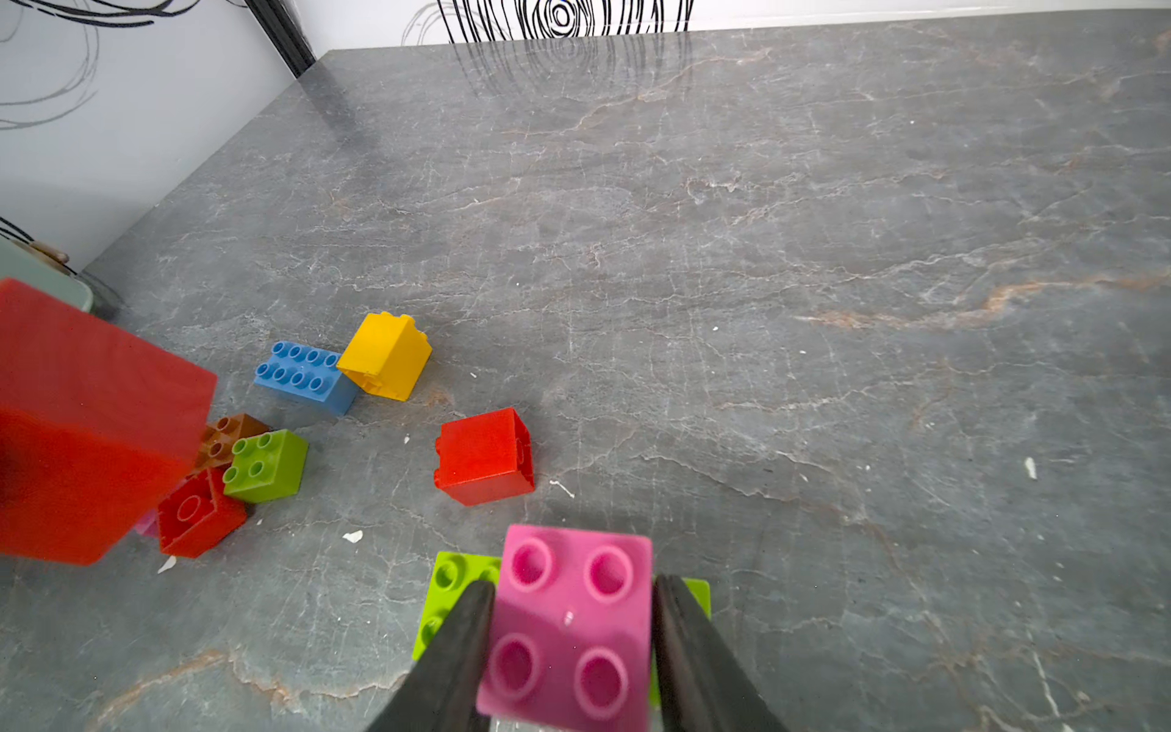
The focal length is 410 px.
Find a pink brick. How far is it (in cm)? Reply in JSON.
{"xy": [567, 674], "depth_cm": 7.5}
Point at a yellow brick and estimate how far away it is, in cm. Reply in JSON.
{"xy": [388, 352], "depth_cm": 24.0}
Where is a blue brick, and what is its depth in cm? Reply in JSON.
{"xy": [298, 372], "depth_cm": 25.7}
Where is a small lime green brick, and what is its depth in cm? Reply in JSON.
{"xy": [262, 476], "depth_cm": 22.7}
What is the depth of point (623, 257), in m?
0.285
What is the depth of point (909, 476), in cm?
18.4
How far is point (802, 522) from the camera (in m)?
0.183
